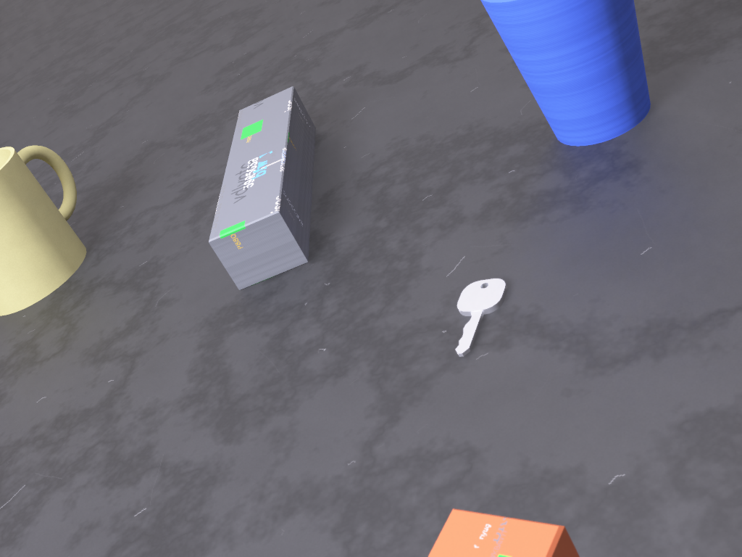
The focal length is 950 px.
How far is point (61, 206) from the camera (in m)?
0.714
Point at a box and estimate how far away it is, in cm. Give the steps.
Location: (267, 191)
Edge pixels: (222, 185), (312, 190)
Apparent span = sqrt((312 - 222)^2 + (190 - 185)^2) = 90 px
True span ≈ 5.6 cm
Distance = focal length * true span / apparent span = 950 * 5.6 / 90 = 59.1 cm
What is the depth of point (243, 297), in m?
0.531
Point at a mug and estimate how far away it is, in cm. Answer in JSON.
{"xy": [34, 230], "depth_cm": 64.6}
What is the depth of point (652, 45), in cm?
56.0
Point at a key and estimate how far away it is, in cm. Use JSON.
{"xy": [478, 306], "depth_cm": 42.3}
